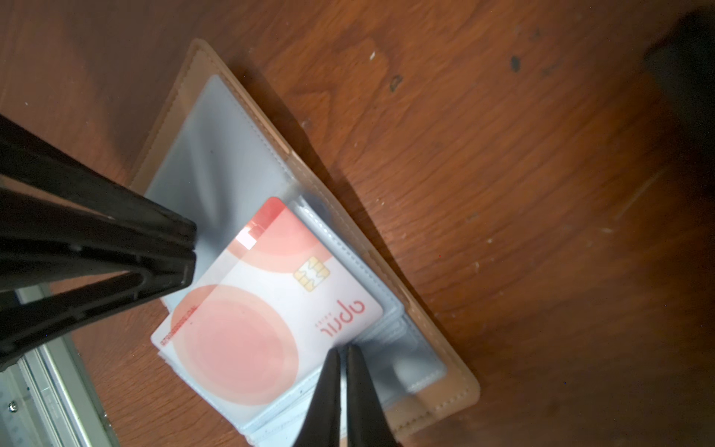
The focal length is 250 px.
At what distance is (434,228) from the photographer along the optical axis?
0.085 m

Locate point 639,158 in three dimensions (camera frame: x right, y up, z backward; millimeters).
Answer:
(76, 14, -65)

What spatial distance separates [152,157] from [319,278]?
0.108 m

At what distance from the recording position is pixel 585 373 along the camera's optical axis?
0.074 meters

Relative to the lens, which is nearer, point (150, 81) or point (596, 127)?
point (596, 127)

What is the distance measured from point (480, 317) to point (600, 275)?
0.034m

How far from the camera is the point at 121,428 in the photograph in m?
0.175

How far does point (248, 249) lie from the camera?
4.01 inches

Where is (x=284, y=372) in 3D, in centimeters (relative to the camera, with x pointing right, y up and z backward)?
(-2.5, -6.1, -10.6)

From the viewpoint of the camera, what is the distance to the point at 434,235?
85 millimetres

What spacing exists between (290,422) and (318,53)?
5.64 inches

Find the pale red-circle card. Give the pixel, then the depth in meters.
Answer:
(271, 294), 0.101 meters

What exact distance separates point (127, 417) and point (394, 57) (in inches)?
10.08

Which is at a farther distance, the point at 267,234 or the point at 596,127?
the point at 267,234

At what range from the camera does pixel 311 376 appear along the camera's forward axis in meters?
0.102

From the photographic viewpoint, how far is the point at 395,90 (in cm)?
8.4

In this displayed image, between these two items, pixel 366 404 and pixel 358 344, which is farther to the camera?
pixel 358 344

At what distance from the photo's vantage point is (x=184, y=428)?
5.84 inches
